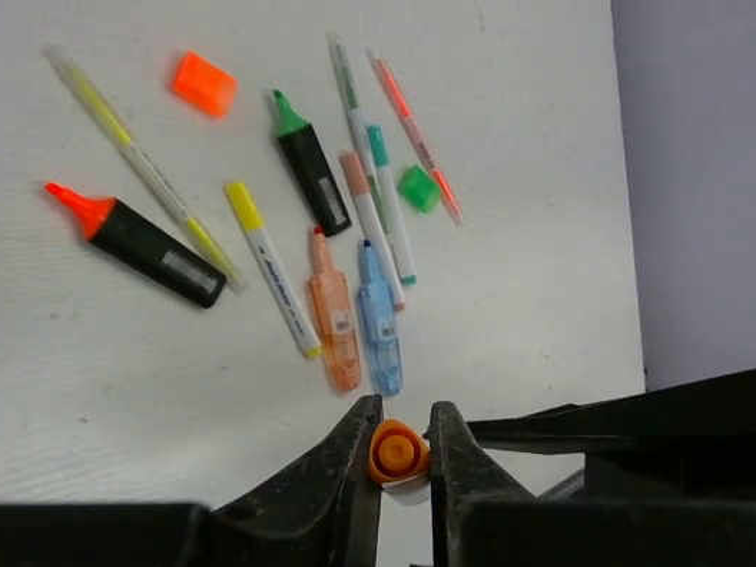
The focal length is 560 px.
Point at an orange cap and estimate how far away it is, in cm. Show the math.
Position in the image: (202, 85)
Endpoints: (193, 103), (215, 68)
Apparent span = sqrt((215 - 193)^2 + (103 - 68)^2) = 41 px
Real span: about 2.5 cm
Depth = focal length * real span / apparent span = 560 * 2.5 / 41 = 34.1 cm
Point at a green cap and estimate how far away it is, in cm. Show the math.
Position in the image: (418, 189)
Endpoints: (403, 173), (436, 205)
Apparent span = sqrt((436 - 403)^2 + (205 - 173)^2) = 46 px
Real span: about 3.7 cm
Depth = focal length * real span / apparent span = 560 * 3.7 / 46 = 45.0 cm
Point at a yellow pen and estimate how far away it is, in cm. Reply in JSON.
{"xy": [78, 82], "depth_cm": 28.8}
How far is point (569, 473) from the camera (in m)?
0.629
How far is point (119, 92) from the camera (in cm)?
30.3
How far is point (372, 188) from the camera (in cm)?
42.4
